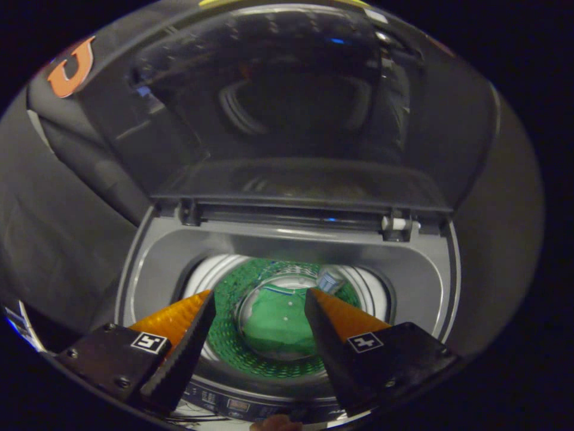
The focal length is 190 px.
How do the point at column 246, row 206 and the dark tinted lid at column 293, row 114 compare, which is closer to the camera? The dark tinted lid at column 293, row 114
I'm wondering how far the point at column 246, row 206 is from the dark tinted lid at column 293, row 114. Roughly 4.4 inches
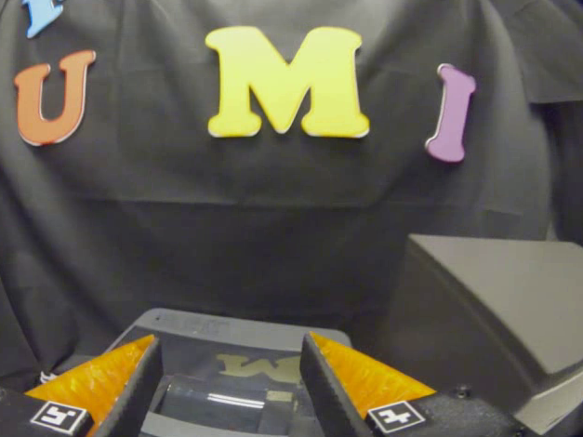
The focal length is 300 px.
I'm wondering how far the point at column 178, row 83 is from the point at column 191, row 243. Roughly 14.4 inches
